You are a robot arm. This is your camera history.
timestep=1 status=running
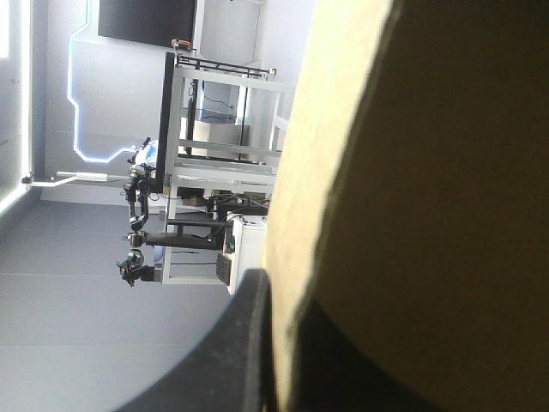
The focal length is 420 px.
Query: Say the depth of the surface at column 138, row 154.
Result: 2.51 metres.
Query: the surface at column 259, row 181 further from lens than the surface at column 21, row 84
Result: Nope.
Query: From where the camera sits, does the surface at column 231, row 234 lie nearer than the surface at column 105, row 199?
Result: Yep.
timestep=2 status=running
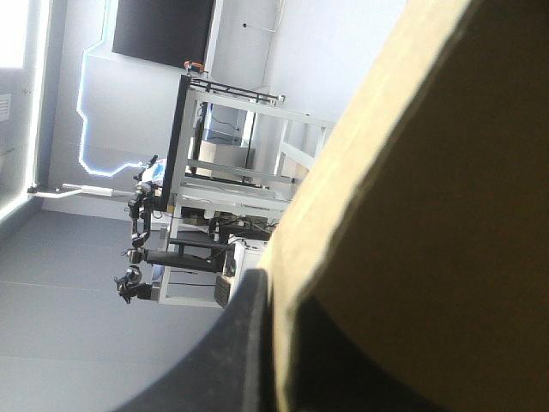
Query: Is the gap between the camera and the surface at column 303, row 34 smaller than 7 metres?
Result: Yep.
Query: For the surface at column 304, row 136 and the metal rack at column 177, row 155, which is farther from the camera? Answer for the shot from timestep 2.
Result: The surface at column 304, row 136.
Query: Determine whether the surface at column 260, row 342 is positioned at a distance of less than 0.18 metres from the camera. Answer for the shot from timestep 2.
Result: Yep.
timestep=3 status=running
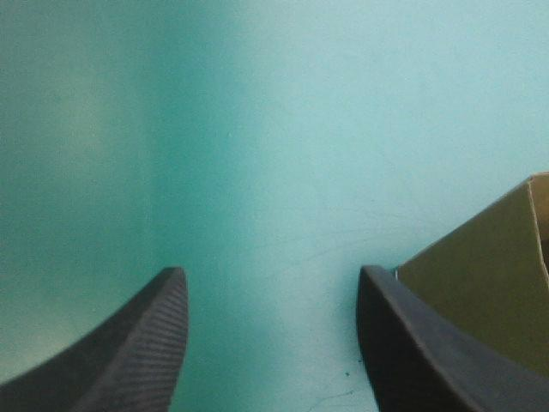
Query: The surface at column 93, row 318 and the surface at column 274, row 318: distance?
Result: 0.14 metres.
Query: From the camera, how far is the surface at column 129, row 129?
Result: 0.38 metres.
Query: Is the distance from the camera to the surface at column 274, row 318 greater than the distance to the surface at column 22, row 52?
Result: Nope.
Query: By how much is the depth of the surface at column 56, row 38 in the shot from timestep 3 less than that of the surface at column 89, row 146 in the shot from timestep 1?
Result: 4.15 metres.
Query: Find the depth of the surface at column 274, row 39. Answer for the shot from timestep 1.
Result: 3.82 metres.
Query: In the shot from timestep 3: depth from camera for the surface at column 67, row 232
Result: 0.35 metres.
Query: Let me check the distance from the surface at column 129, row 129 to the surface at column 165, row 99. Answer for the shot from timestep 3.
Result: 0.04 metres.
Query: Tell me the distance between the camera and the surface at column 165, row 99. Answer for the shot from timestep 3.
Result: 0.39 metres.
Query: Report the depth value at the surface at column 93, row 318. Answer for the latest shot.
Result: 0.33 metres.
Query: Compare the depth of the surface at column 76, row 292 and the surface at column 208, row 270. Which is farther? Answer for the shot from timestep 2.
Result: The surface at column 76, row 292.
